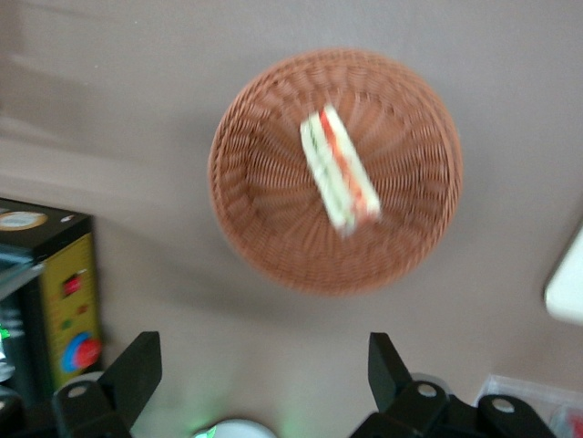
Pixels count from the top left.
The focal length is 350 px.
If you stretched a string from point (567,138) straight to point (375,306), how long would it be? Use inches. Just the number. 13
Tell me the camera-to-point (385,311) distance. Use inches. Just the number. 21
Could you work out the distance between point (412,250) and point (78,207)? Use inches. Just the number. 19
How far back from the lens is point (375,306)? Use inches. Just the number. 21
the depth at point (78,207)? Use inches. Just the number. 20
